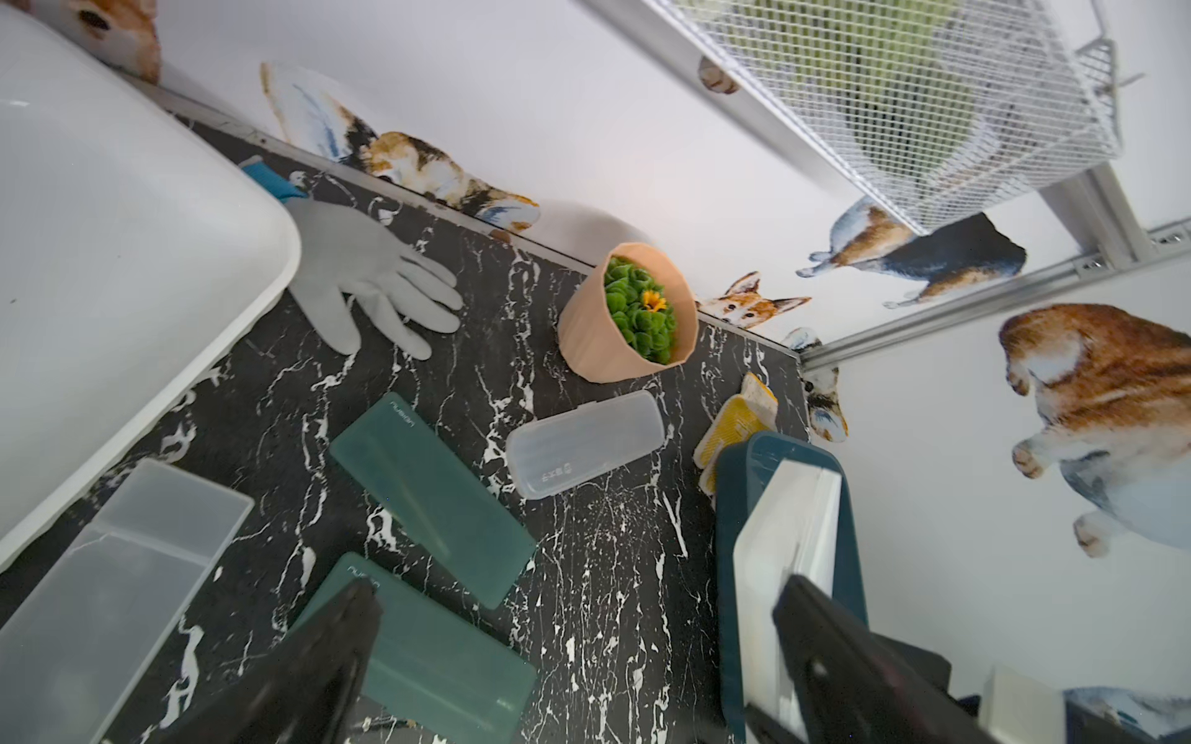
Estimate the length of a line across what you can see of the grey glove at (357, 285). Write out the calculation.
Real size ≈ 11.3 cm
Edges: (323, 338), (391, 234)
Apparent size = √((391 - 323)² + (338 - 234)²) = 124 px
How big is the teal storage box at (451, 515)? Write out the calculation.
Real size ≈ 19.3 cm
Edges: (359, 418), (514, 581)
Apparent size = √((514 - 359)² + (581 - 418)²) = 225 px
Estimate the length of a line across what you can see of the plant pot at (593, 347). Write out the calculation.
Real size ≈ 16.0 cm
Edges: (559, 324), (693, 298)
Apparent size = √((693 - 559)² + (324 - 298)²) = 136 px
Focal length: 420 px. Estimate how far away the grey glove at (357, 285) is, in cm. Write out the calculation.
Distance = focal length × real size / apparent size = 420 × 11.3 / 124 = 38.3 cm
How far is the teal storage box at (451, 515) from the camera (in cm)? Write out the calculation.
Distance = focal length × real size / apparent size = 420 × 19.3 / 225 = 36.0 cm
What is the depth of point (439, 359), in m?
0.429
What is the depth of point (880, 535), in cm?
71.2
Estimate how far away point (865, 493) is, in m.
0.746
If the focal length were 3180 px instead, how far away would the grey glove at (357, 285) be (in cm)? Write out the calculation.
Distance = focal length × real size / apparent size = 3180 × 11.3 / 124 = 289.8 cm
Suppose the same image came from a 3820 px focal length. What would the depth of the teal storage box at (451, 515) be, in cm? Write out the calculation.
Distance = focal length × real size / apparent size = 3820 × 19.3 / 225 = 327.7 cm
